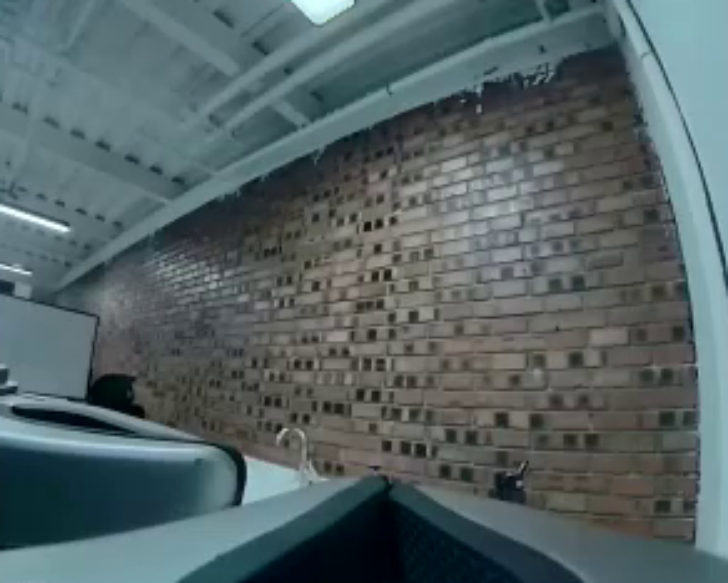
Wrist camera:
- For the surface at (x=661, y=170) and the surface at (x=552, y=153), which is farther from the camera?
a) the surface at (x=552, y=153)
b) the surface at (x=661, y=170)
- a
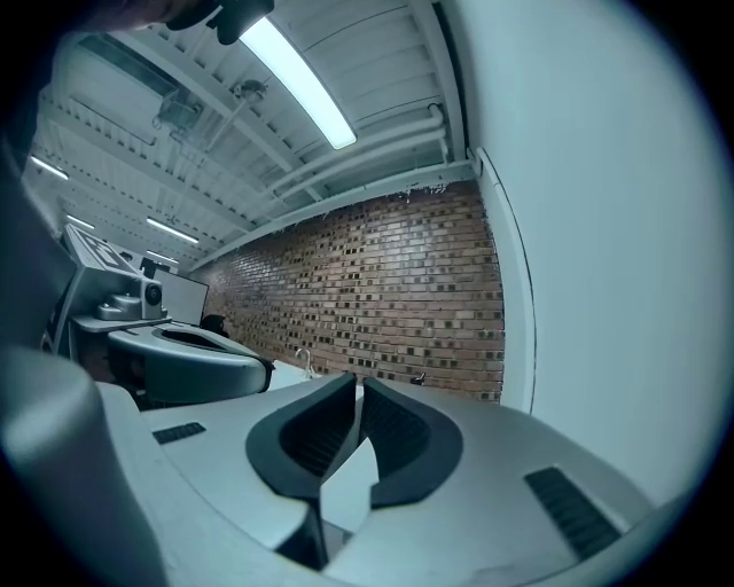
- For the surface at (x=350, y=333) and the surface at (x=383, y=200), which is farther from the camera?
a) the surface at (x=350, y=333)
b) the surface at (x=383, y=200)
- b
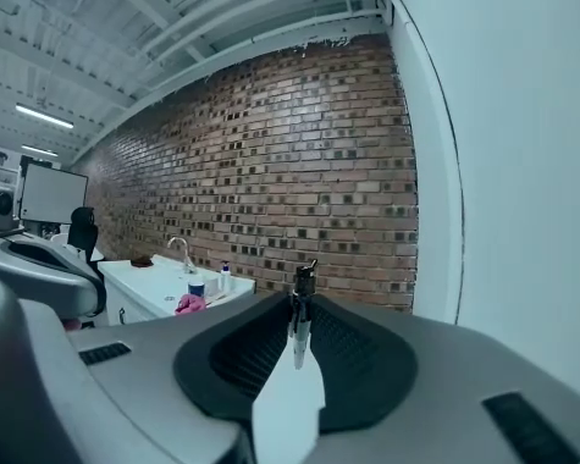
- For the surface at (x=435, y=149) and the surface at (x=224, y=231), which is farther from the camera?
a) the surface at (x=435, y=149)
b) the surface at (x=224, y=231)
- b
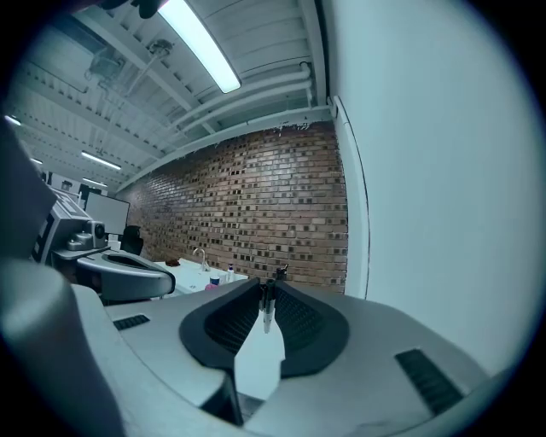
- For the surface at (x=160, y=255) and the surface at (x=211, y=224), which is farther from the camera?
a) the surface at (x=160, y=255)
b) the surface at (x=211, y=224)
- a
